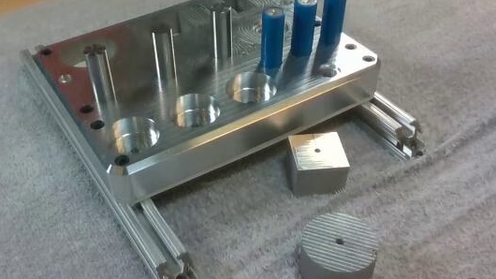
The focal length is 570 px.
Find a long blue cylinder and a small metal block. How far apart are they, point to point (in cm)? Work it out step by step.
Long blue cylinder: pixel (274, 16), depth: about 44.2 cm
Small metal block: pixel (318, 163), depth: about 42.6 cm
Gap in the image plane: about 11.8 cm
Depth gap = 44.2 - 42.6 = 1.6 cm
Distance = sqrt(gap in the image plane^2 + depth gap^2) = sqrt(11.8^2 + 1.6^2) = 11.9 cm
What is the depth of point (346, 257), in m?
0.36
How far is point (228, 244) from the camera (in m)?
0.41
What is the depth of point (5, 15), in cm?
67.0
